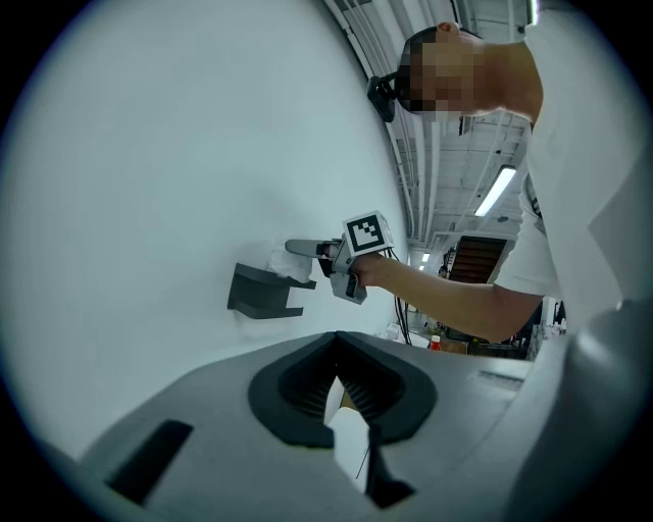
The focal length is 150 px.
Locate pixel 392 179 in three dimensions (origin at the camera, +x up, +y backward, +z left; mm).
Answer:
(923, -1567, -731)

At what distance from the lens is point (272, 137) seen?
0.305m

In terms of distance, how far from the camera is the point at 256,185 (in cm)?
29.9

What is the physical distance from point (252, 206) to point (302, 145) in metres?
0.262

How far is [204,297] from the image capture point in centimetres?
23.2

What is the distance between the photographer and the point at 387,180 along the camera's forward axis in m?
1.348

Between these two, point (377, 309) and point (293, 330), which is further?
point (377, 309)

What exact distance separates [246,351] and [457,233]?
4.133 metres

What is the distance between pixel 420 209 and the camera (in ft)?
7.498

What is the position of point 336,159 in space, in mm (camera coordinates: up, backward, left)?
(413, -561, -32)

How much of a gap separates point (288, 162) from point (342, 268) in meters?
0.321

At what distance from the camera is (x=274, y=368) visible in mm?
62

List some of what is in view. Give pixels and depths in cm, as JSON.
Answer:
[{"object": "roll", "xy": [287, 265], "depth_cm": 29.3}, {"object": "holder", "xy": [261, 291], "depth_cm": 33.4}]

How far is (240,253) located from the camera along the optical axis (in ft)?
0.951

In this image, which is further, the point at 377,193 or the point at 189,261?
the point at 377,193

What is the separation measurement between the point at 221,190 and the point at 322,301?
1.558 ft

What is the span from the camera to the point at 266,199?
12.89 inches

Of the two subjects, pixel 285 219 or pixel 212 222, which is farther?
pixel 285 219
